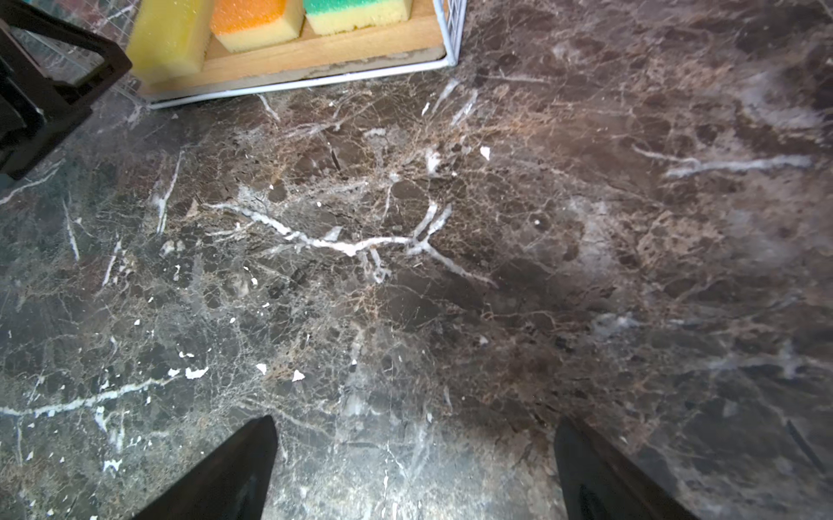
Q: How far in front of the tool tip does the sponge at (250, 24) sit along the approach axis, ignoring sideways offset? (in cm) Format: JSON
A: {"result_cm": 19.2}
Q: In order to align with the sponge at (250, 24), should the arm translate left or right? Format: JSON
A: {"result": "left"}
